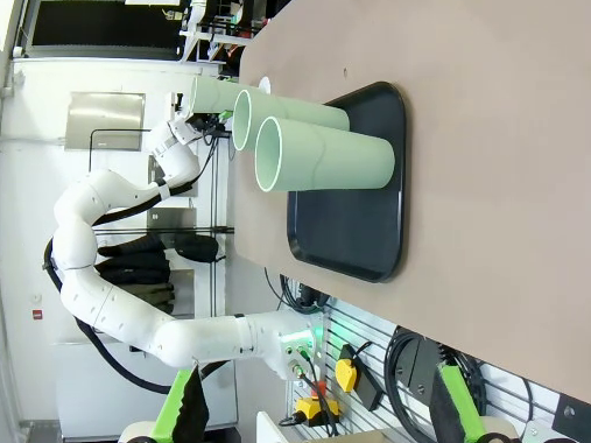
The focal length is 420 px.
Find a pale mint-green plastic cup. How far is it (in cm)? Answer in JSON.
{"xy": [301, 155], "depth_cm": 44.9}
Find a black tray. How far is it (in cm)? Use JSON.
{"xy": [345, 231], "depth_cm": 63.3}
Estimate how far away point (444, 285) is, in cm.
44.4
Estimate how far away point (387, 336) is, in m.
0.785
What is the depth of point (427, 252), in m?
0.470
